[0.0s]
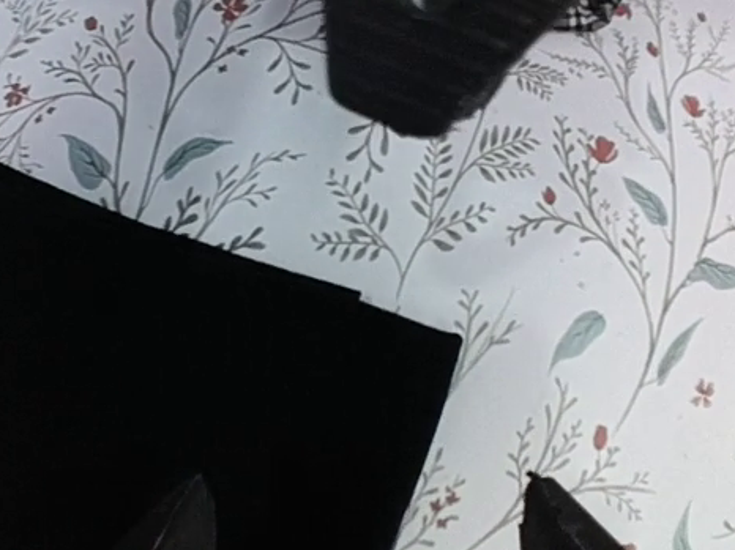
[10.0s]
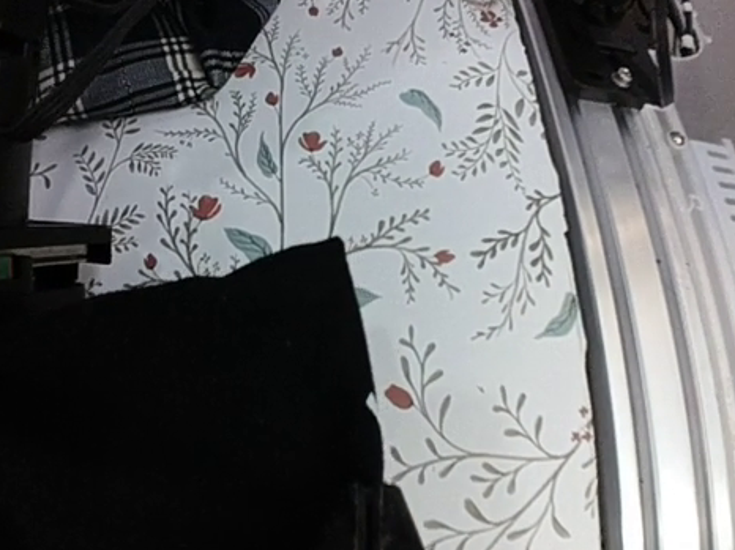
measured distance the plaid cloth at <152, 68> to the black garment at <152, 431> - 6 inches
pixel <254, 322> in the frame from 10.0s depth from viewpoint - 7 inches
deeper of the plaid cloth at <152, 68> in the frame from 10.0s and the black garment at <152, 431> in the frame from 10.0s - The plaid cloth
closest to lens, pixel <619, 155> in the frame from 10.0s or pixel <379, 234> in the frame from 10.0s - Pixel <379, 234> in the frame from 10.0s
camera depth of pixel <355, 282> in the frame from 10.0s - 8 inches
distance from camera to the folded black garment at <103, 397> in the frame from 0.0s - 6 inches
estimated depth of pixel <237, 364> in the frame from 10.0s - 7 inches
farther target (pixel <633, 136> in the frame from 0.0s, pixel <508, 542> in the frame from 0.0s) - Pixel <633, 136> in the frame from 0.0s
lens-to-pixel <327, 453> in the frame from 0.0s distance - 6 inches
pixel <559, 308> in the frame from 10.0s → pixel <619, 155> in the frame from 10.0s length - 4 inches
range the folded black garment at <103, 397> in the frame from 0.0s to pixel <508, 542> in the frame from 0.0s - 5 inches
